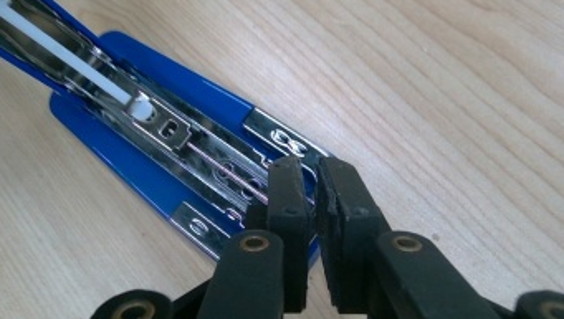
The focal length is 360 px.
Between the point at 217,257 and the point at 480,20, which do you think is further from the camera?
the point at 480,20

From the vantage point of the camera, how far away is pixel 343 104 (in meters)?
0.152

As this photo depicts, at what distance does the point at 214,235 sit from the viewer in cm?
11.8

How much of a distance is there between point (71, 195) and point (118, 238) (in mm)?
30

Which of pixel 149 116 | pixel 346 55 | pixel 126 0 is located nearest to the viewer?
pixel 149 116

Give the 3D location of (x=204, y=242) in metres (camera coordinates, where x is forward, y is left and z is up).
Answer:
(0.119, 0.026, -0.028)

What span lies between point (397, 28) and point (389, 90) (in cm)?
3.1

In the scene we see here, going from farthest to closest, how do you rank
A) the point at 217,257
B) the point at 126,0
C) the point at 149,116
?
the point at 126,0 > the point at 149,116 > the point at 217,257

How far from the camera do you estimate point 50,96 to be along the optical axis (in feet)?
0.557

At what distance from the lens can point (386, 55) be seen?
15.7cm

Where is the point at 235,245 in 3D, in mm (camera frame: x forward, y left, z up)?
(67, 9, -16)

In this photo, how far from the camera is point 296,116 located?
153 millimetres

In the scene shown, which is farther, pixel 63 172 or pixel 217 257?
pixel 63 172

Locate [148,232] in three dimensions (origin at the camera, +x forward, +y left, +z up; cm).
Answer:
(14.4, 5.4, -3.0)

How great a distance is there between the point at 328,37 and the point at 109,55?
0.301ft

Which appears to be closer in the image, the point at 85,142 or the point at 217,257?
the point at 217,257

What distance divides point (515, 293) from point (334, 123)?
0.090m

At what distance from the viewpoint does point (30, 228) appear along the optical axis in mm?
151

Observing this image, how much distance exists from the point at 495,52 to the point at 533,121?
0.033m

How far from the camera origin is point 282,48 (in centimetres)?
16.4

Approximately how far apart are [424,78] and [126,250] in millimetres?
141

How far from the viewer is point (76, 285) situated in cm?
14.1

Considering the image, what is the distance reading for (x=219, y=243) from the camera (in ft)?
0.382
